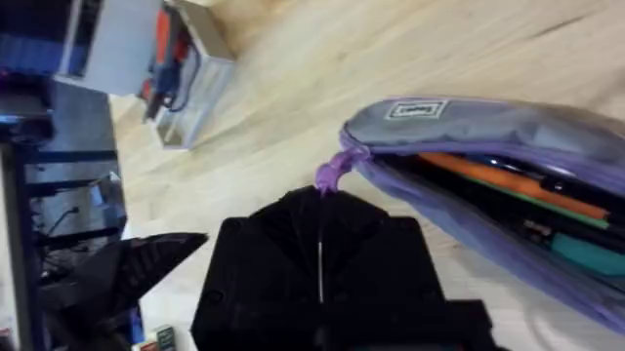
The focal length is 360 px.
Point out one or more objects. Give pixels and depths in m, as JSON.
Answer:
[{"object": "bag", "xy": [488, 185], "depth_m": 0.230}, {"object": "orange pen", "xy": [508, 183], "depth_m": 0.210}, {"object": "green pen", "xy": [586, 248], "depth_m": 0.206}]

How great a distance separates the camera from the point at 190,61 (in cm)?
46.1

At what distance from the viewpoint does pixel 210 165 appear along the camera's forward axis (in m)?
0.521

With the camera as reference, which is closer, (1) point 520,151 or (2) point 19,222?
(1) point 520,151

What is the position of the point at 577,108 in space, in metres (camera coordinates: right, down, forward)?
(0.163, -0.039, 0.224)

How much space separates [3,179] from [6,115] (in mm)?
3917

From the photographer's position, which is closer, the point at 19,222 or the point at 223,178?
the point at 223,178

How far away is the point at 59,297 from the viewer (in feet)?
0.801

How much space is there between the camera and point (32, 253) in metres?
1.796

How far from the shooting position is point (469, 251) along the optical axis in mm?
274

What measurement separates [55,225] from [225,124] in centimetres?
481.7

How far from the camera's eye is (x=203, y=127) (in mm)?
528

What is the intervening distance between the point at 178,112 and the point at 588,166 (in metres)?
0.472

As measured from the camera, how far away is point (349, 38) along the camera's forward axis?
0.340 m

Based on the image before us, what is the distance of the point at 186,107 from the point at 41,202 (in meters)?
4.947

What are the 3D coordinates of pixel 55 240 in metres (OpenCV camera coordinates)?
(-2.565, 0.685, 3.499)

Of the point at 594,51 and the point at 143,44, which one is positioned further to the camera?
the point at 143,44

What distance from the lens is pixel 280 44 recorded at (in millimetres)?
405
